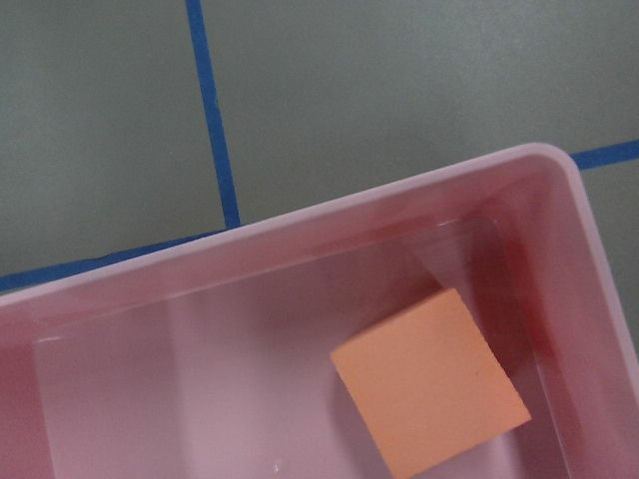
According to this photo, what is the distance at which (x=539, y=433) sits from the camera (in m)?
0.243

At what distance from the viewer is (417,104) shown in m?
0.269

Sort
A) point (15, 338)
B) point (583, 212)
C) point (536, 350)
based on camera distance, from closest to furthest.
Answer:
point (583, 212)
point (536, 350)
point (15, 338)

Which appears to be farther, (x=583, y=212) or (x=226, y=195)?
(x=226, y=195)

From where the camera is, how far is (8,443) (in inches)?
10.86

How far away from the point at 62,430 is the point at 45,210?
14.7 centimetres

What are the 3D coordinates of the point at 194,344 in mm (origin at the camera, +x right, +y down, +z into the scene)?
(-77, 66, 284)

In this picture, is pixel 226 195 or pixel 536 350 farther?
pixel 226 195

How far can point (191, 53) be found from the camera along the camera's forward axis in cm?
30.0

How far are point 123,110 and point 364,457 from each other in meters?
0.265

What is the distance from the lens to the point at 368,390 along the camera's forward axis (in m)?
0.202

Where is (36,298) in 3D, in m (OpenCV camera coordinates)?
(-0.120, 0.026, 0.195)

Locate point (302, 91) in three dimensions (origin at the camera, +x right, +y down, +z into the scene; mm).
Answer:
(-11, -90, 283)

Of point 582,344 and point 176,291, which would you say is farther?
point 176,291

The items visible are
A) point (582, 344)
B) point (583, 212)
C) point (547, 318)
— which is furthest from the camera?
point (547, 318)

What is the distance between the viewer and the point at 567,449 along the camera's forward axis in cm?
23.6

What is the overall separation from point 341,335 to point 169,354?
4.32 inches

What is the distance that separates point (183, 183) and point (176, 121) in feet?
0.135

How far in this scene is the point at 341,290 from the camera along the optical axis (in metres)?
0.268

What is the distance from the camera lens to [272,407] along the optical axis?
0.892 feet

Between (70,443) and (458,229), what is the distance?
279mm

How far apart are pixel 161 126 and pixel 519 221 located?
0.225m

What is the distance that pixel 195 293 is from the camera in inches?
11.27
